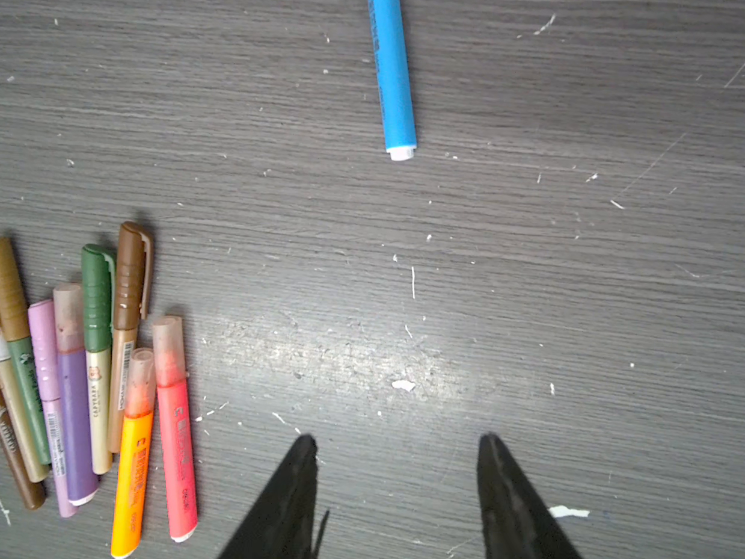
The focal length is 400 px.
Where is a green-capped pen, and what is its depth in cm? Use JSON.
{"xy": [98, 263], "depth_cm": 23.4}
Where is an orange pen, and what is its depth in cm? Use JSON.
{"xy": [142, 384], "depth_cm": 23.9}
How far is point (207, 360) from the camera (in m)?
0.246
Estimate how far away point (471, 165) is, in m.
0.209
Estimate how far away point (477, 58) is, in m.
0.201
